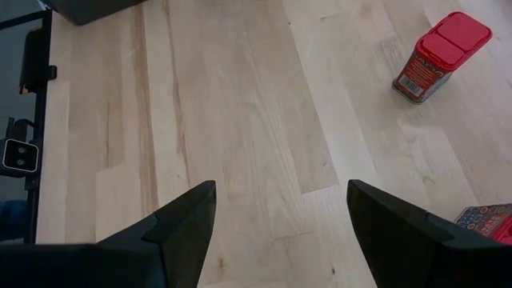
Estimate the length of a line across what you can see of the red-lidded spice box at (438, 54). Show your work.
Physical span: about 4.7 cm
Endpoints: (421, 37), (454, 70)
Span in the image = sqrt((454 - 421)^2 + (70 - 37)^2) = 47 px
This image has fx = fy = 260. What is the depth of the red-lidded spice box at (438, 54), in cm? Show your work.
Depth = focal length * physical span / span in the image = 260 * 4.7 / 47 = 26.0 cm
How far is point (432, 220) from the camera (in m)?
0.069
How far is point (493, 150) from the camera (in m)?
0.299
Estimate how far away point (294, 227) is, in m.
0.308
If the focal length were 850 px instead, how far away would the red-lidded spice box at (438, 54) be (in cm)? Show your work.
Depth = focal length * physical span / span in the image = 850 * 4.7 / 47 = 85.0 cm
